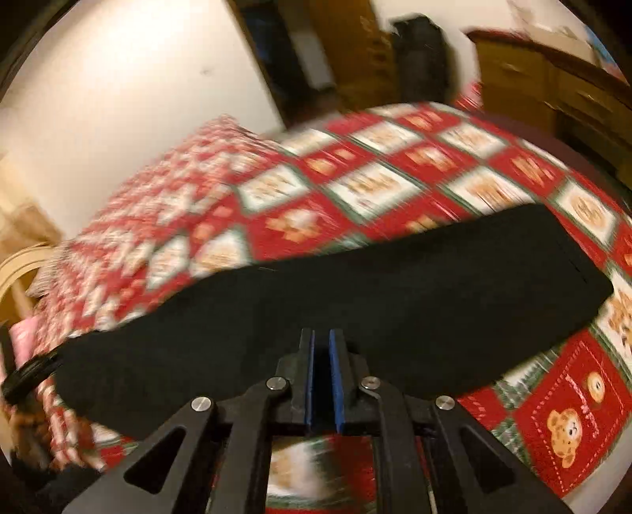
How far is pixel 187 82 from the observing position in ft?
4.741

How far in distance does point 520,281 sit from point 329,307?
0.448 feet

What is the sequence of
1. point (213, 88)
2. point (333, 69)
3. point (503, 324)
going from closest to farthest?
point (503, 324), point (213, 88), point (333, 69)

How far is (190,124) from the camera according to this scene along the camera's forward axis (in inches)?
67.29

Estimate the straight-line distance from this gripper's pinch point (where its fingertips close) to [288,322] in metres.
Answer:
0.033

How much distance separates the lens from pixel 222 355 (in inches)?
5.86

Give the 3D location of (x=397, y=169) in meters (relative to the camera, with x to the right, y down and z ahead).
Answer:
(0.091, -0.119, 0.253)

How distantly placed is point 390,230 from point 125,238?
61.8 centimetres

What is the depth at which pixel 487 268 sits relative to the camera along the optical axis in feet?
0.464

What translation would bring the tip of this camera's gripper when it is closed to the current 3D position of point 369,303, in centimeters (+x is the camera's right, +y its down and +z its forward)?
(3.1, -1.7, 2.1)

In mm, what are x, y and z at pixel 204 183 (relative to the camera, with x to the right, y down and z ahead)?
(-242, -188, 446)

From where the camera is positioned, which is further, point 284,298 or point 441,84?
point 441,84

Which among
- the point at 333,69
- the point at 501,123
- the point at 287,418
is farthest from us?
the point at 333,69

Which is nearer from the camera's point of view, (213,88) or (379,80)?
(379,80)

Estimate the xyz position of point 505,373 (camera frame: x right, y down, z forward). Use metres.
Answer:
(0.108, 0.058, 0.100)

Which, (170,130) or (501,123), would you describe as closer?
(501,123)

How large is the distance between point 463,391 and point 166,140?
2501 millimetres

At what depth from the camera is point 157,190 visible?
0.595m

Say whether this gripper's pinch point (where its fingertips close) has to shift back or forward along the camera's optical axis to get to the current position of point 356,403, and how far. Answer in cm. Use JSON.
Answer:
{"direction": "back", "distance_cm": 5.7}

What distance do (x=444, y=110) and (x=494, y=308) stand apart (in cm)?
38.4

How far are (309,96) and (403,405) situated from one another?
4323 mm

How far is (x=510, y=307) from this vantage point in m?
0.123

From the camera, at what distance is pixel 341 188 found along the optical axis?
0.852 feet

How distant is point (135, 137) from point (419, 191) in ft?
8.005

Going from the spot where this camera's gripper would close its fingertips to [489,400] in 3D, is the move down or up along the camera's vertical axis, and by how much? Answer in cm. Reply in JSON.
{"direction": "down", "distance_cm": 3.4}

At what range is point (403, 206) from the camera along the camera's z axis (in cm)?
21.4

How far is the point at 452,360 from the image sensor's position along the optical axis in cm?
11.9
